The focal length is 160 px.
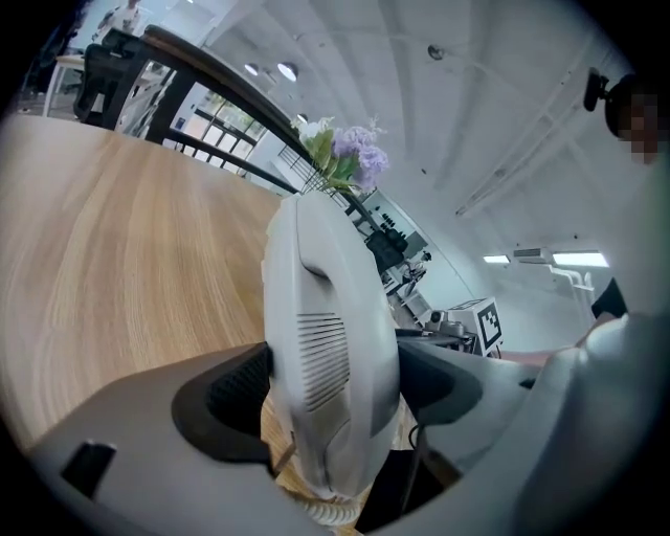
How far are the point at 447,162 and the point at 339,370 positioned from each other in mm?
4818

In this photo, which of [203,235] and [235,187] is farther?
[235,187]

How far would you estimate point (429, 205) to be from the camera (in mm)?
4598

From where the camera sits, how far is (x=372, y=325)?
0.223 feet

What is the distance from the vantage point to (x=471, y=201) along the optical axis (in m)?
3.108

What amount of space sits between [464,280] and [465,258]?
734mm

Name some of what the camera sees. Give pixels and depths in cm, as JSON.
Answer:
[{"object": "handset", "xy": [369, 345], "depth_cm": 6.6}]

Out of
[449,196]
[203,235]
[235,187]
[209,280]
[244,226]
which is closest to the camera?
[209,280]

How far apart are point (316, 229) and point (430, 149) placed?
16.047 feet

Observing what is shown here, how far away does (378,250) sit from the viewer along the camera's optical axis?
2.090 metres

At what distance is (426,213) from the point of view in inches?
184.23

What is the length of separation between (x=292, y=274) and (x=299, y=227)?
0.090 feet

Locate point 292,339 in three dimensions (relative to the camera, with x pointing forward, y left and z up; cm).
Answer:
(7.6, 2.1, -3.7)

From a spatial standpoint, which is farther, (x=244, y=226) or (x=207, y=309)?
(x=244, y=226)

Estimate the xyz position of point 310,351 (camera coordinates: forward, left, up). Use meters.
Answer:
(0.077, 0.012, -0.044)

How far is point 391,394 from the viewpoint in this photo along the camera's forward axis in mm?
65

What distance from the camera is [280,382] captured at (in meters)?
0.075

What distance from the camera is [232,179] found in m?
0.414
